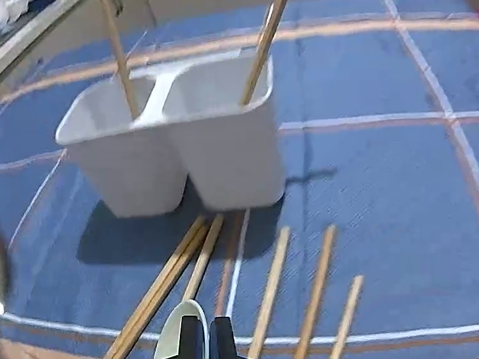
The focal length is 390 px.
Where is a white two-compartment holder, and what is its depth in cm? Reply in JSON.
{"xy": [192, 127], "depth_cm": 23.3}
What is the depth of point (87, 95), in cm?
29.7
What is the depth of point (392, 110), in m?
0.316
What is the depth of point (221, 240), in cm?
28.2
